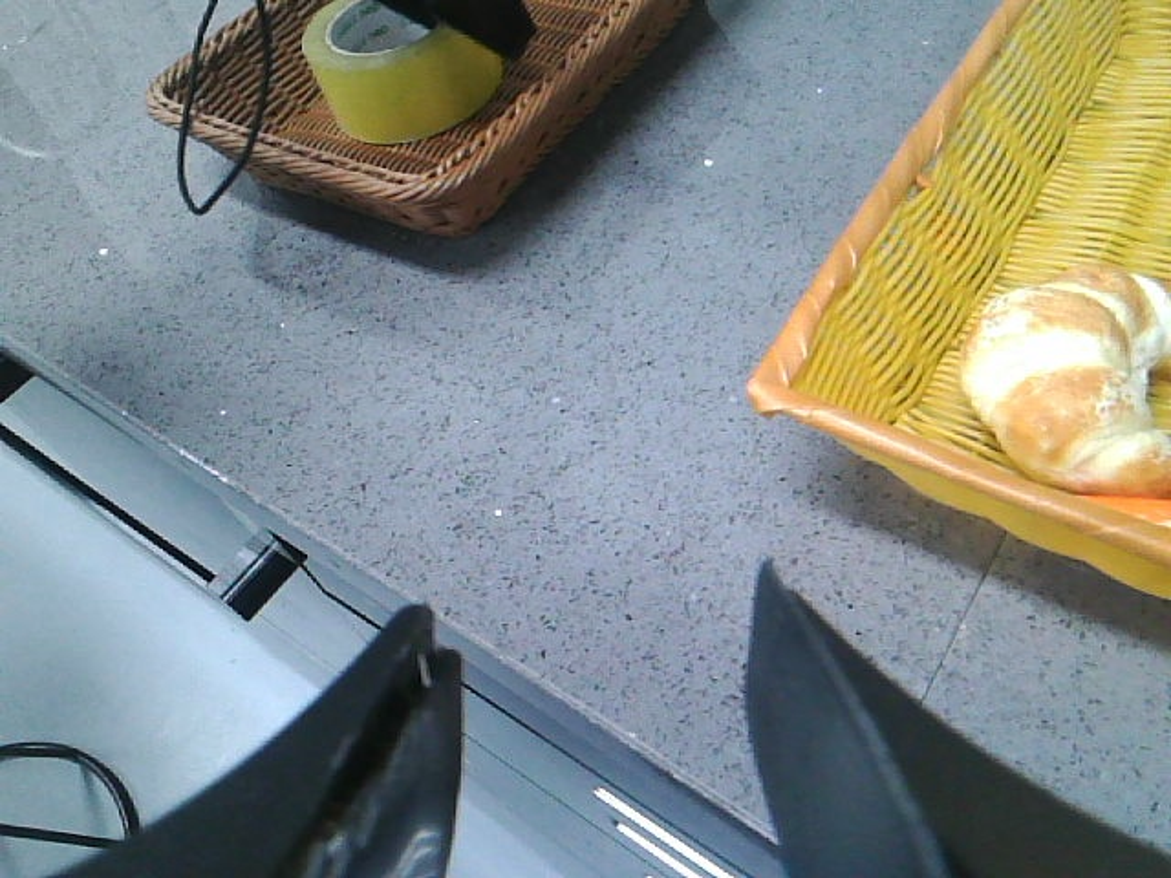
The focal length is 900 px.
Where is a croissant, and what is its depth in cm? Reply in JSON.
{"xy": [1063, 352], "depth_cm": 30.7}
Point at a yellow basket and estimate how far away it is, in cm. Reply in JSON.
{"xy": [1034, 169], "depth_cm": 42.3}
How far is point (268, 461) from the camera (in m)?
0.425
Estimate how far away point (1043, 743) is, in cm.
28.9
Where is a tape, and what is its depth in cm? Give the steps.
Position in the image: (399, 81)
Endpoints: (303, 48), (477, 107)
Size in pixels = √((477 − 303)² + (107 − 48)²) = 184 px
Real size ≈ 10.6 cm
Distance = focal length × real size / size in pixels = 900 × 10.6 / 184 = 51.8 cm
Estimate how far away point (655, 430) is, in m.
0.394
